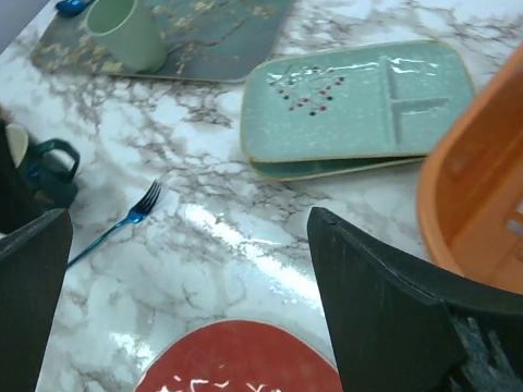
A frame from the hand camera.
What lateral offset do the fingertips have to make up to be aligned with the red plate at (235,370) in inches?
1.3 right
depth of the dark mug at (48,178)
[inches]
19.9
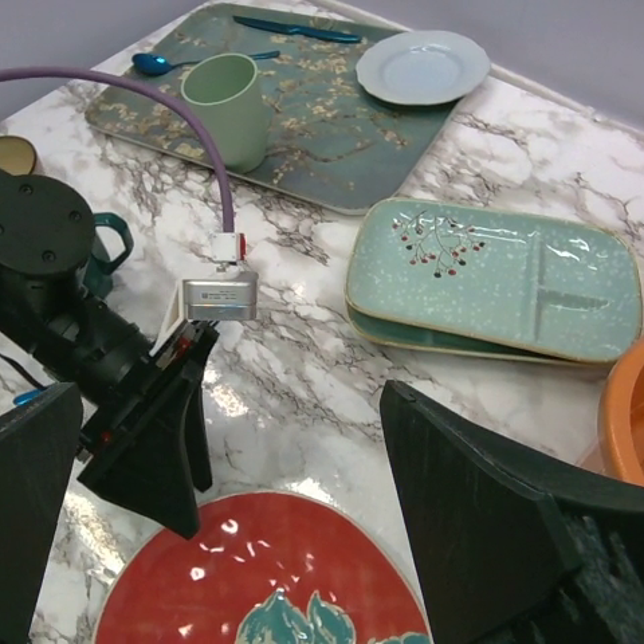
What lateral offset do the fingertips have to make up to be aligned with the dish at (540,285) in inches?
9.5 right
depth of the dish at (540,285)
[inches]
16.6
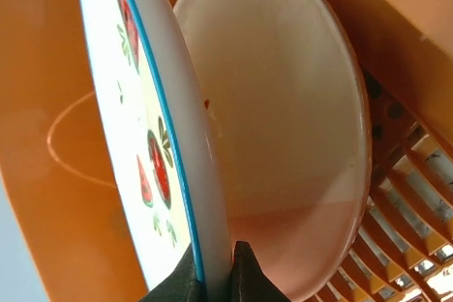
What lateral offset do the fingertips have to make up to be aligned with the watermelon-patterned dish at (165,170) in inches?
1.0 left
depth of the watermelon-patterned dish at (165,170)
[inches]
6.7
